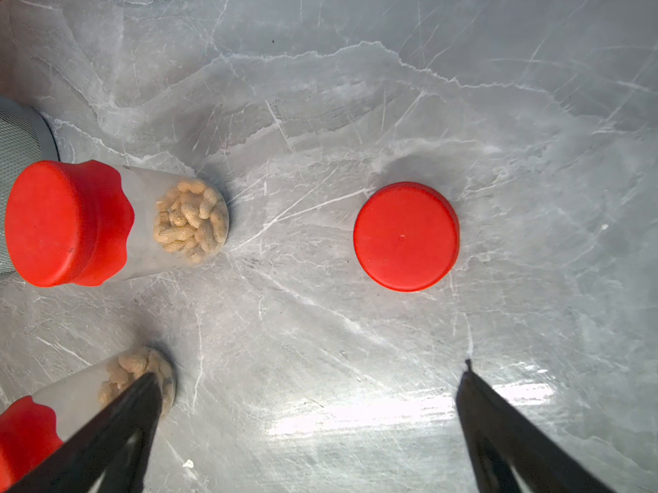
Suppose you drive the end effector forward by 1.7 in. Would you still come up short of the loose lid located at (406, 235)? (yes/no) Yes.
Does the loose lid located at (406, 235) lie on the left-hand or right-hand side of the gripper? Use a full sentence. To line up with the loose lid located at (406, 235), the gripper must shift right.
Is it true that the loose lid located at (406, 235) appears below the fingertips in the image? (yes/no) No.
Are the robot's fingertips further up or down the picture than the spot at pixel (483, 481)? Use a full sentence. The robot's fingertips are further up in the picture.
